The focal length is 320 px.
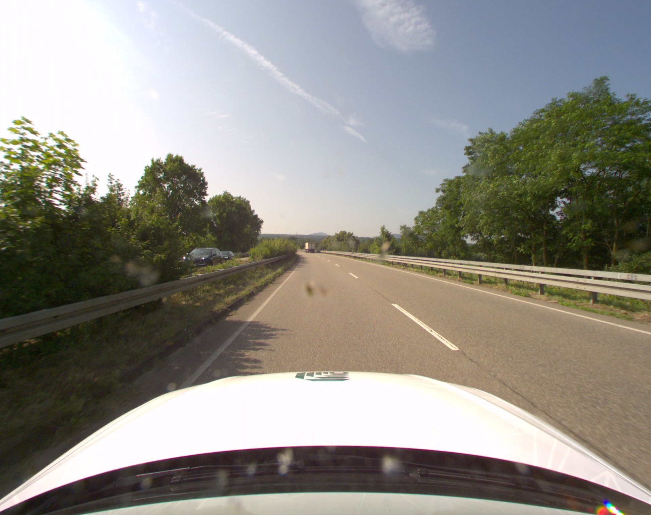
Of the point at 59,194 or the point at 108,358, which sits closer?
the point at 108,358

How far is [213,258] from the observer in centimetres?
2242

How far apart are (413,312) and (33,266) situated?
22.7 ft

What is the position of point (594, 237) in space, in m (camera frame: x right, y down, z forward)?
(20.50, -1.52, 25.23)

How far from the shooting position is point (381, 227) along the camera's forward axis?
4516cm

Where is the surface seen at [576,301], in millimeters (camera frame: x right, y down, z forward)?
(6982, 1212, 9282)

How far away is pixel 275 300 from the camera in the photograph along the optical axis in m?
9.72

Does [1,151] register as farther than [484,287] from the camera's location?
No

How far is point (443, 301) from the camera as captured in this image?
9.20 meters

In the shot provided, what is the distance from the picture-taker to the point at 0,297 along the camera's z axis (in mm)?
3054

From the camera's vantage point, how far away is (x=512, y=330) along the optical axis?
237 inches

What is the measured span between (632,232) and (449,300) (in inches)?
1112

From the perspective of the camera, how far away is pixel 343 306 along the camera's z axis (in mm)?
8636

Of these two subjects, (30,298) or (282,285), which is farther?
(282,285)

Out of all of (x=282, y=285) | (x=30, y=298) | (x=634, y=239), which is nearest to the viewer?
(x=30, y=298)

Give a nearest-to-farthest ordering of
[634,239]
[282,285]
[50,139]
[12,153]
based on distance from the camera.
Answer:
[12,153]
[50,139]
[282,285]
[634,239]

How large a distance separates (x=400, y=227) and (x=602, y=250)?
3141 cm

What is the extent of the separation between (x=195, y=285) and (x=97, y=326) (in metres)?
3.49

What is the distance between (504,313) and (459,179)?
94.5 ft

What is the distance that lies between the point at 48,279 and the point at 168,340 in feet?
6.00

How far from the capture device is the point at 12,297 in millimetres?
3496

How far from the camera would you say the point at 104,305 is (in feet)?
16.1

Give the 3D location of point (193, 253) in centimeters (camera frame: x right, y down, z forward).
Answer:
(-299, -8, 728)
